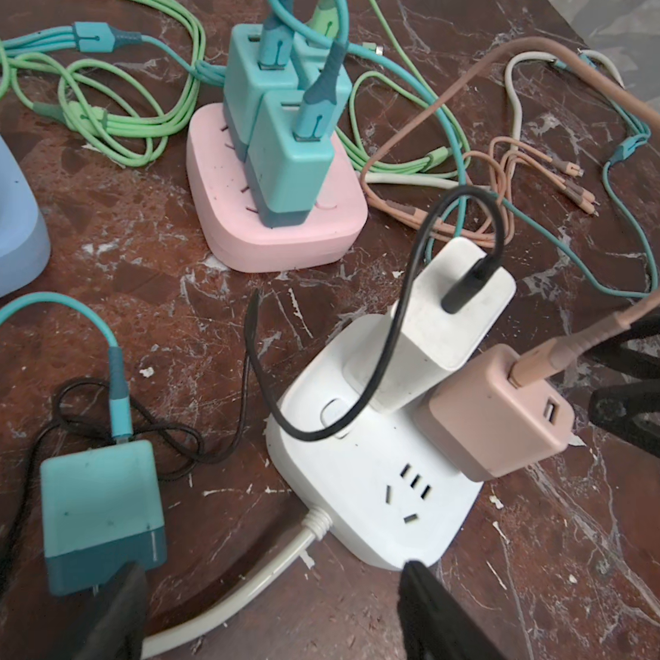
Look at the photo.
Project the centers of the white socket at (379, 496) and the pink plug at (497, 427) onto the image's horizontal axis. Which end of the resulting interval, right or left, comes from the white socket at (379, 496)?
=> left
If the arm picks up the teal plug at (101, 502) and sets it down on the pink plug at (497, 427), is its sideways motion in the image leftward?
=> no
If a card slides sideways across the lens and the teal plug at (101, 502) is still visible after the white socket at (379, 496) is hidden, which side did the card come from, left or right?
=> right
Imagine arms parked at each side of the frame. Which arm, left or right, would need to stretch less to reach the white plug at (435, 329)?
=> right
